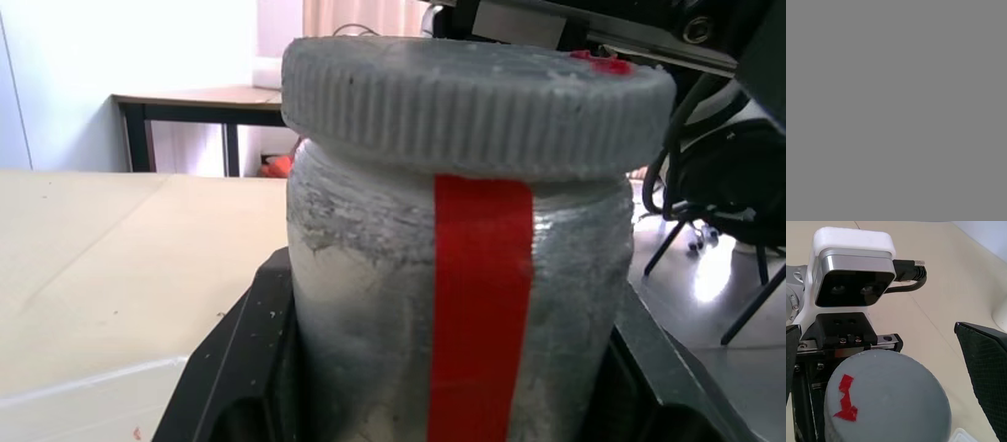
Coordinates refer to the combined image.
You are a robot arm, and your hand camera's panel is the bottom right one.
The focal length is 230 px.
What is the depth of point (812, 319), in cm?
15.1
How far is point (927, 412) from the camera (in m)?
0.076
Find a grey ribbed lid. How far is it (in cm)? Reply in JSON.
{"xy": [887, 404], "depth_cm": 7.6}
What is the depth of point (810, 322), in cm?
15.3
